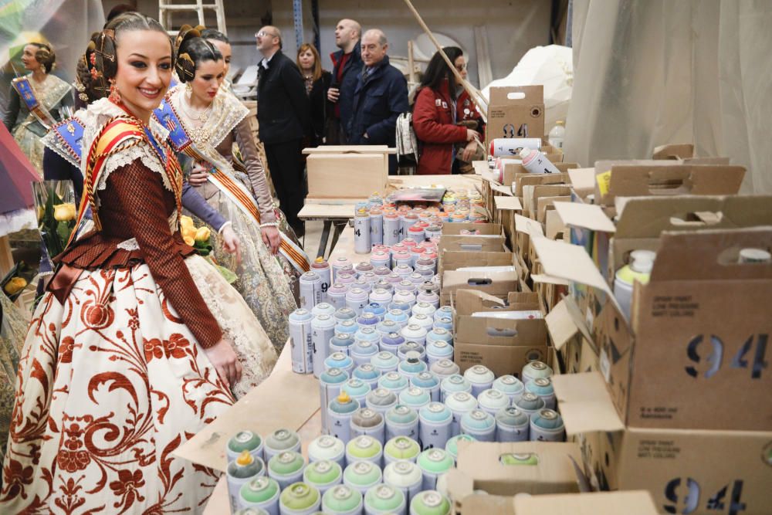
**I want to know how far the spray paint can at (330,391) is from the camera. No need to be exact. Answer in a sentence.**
Along the camera's viewing axis, the spray paint can at (330,391) is 2.8 m out.

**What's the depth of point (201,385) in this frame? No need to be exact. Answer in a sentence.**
Point (201,385) appears at a camera distance of 3.1 m.

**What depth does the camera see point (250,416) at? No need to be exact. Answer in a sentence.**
The z-distance from the camera to point (250,416) is 2.9 m.

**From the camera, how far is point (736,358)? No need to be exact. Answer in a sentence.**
Point (736,358) is at a depth of 2.3 m.

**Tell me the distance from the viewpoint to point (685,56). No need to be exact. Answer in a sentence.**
Point (685,56) sits 3.2 m from the camera.

